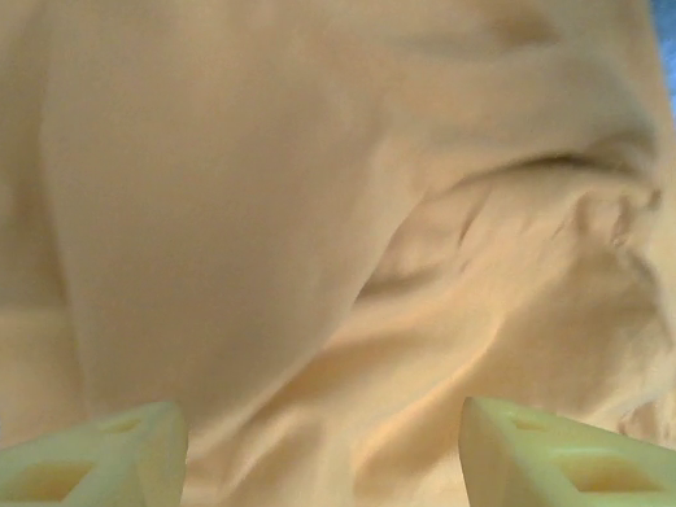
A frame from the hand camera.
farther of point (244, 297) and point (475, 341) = point (475, 341)
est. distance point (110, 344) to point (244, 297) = 39 millimeters
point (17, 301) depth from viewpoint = 141 millimeters
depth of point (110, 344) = 140 millimeters
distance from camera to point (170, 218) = 153 millimeters
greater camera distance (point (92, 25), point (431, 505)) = point (431, 505)
